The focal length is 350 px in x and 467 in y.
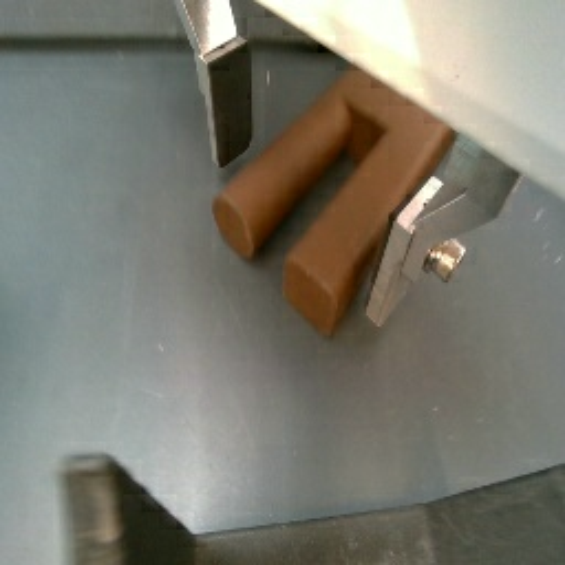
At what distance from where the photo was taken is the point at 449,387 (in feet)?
0.431

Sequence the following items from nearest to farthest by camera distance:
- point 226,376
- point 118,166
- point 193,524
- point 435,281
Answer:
point 193,524 → point 226,376 → point 435,281 → point 118,166

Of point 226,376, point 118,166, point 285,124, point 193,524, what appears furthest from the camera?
point 285,124

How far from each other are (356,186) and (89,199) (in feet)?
0.409

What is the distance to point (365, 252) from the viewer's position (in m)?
0.131

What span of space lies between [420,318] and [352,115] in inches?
3.14

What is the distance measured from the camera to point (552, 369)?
137mm

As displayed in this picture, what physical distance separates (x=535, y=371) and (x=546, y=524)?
0.065m

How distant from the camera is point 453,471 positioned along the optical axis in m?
0.118

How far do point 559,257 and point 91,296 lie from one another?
21.2 cm

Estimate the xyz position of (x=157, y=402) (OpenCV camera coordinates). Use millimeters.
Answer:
(-43, 32, 124)

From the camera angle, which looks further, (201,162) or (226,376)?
(201,162)

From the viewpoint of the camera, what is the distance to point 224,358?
0.132 meters

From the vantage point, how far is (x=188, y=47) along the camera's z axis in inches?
8.68

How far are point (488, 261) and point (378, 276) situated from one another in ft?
0.245

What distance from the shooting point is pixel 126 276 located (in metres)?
0.146

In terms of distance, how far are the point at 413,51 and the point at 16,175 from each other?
186mm

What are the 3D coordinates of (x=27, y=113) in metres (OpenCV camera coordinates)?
(-0.138, -0.071, 0.190)

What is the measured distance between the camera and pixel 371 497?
0.113 meters

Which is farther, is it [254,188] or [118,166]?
[118,166]

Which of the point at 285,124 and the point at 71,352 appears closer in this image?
the point at 71,352

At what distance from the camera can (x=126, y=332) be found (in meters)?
0.135

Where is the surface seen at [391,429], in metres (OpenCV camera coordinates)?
(0.041, 0.039, 0.124)
